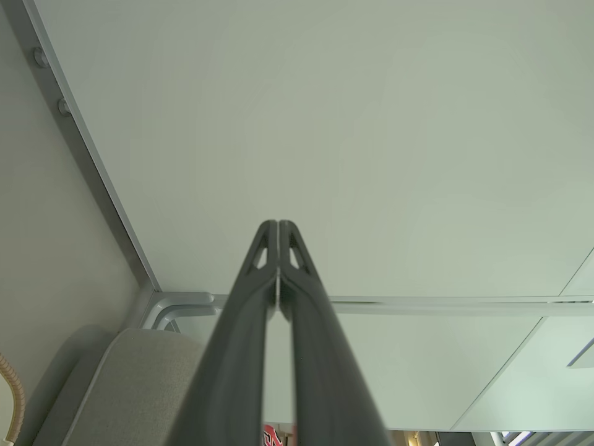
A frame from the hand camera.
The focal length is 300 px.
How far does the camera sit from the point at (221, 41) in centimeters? 46.5 cm.
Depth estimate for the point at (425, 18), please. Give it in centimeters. 44.7 cm.
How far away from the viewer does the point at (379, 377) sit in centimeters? 109.2 cm.
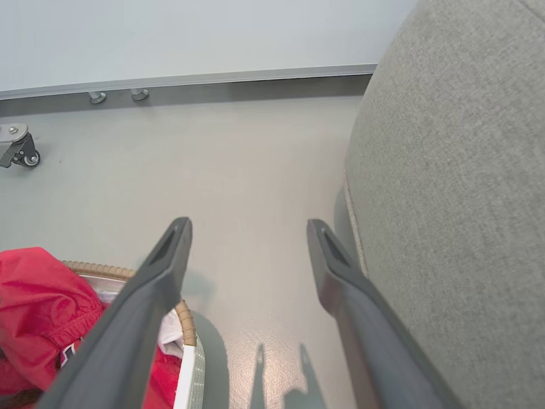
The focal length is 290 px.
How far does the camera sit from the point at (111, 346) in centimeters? 5.7 cm.
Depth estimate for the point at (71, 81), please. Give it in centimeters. 52.4 cm.
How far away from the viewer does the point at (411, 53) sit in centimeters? 21.1 cm.
